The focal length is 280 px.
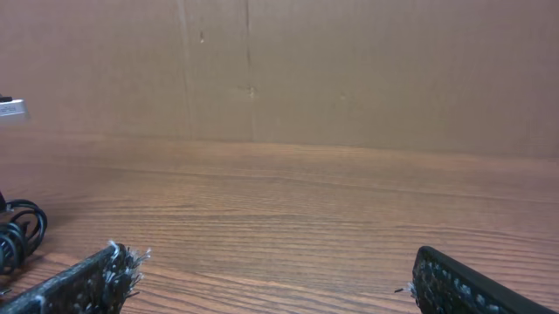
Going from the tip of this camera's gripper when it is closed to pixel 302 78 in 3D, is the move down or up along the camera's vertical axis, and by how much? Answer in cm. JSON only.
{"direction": "up", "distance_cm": 19.3}

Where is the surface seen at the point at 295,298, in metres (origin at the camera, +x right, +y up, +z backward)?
(0.019, -0.144, -0.284)

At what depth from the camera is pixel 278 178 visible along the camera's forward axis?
0.50 meters

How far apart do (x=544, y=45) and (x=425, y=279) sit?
62.0 centimetres

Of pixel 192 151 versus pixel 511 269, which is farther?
pixel 192 151

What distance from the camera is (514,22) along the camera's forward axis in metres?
0.48

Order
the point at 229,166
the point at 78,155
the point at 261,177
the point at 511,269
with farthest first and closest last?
the point at 78,155 > the point at 229,166 > the point at 261,177 > the point at 511,269

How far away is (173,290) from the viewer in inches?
11.64

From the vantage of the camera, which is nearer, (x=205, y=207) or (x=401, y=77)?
(x=205, y=207)

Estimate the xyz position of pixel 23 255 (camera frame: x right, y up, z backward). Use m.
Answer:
(-0.283, -0.112, -0.313)

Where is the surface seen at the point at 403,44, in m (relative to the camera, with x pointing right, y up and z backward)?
(0.235, 0.206, -0.522)

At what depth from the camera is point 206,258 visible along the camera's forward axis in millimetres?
334

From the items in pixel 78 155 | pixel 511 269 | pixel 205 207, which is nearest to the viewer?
pixel 511 269

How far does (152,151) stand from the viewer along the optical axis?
0.61 metres

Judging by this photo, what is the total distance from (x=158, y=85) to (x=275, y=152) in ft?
1.00

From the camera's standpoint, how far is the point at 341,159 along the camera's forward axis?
564 millimetres

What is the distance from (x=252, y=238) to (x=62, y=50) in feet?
2.08

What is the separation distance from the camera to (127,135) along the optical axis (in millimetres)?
699

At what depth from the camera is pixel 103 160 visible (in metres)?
0.57

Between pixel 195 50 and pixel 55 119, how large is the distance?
1.426 feet

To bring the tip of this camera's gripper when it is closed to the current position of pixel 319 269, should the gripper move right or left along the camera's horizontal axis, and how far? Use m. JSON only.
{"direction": "right", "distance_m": 0.047}

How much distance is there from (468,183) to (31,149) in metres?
0.89

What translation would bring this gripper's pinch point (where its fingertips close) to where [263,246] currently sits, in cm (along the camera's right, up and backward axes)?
(-1.7, -7.8, -25.7)

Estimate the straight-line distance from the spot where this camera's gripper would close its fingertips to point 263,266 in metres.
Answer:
0.25

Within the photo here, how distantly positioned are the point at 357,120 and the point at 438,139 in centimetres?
16.9

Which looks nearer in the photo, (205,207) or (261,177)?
(205,207)

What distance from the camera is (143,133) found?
0.69 m
